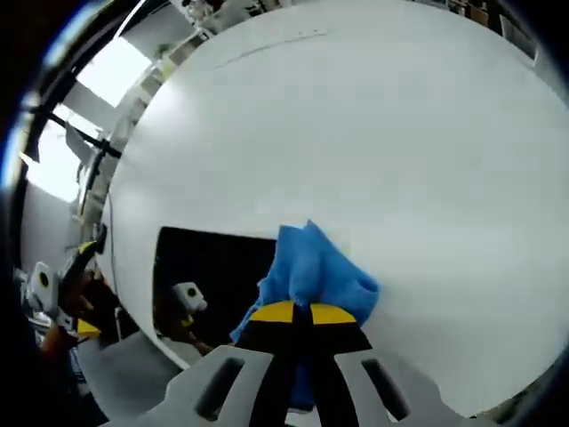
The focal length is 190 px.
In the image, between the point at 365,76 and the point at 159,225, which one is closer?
the point at 365,76

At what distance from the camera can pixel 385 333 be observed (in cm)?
10.3

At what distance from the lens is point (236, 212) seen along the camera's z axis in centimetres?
17.0

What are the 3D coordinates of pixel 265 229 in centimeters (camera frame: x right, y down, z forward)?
(-2.3, 1.1, 15.4)

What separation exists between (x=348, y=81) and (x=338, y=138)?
9.2 cm

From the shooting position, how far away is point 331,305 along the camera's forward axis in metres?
0.10

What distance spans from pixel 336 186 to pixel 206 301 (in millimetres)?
157

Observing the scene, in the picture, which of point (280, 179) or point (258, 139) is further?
point (258, 139)

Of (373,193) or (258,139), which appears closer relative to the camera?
(373,193)

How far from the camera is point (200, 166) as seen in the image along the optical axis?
0.686 ft

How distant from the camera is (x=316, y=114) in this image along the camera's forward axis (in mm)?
169

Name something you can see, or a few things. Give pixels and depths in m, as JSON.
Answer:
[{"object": "white table", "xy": [374, 124], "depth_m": 0.145}, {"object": "cloth", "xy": [311, 267], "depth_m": 0.110}]

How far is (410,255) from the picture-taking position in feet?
0.37

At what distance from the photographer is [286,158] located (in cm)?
16.6

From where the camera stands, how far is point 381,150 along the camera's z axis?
137 mm

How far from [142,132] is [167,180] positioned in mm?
374

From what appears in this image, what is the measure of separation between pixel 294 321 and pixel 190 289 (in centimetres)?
13.4

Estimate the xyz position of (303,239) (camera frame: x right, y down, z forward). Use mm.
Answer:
(7, 15, 122)
